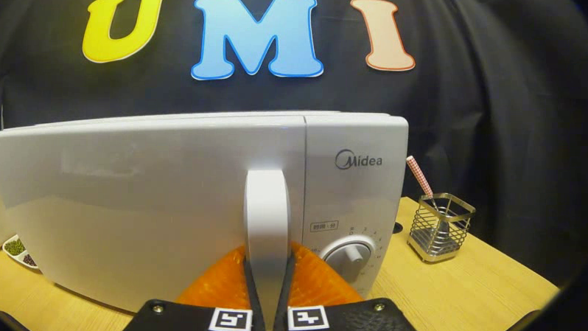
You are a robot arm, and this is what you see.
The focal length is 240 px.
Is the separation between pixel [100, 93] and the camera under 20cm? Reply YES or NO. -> NO
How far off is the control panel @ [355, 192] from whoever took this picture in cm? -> 14.2cm
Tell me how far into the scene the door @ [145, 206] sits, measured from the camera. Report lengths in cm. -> 12.4cm
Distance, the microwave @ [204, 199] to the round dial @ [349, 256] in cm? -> 9.9cm
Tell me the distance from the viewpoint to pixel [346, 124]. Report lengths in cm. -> 13.1cm
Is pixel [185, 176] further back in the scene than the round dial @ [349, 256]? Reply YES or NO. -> NO
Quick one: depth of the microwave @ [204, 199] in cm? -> 12.8cm
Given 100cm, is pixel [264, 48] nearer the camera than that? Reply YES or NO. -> YES
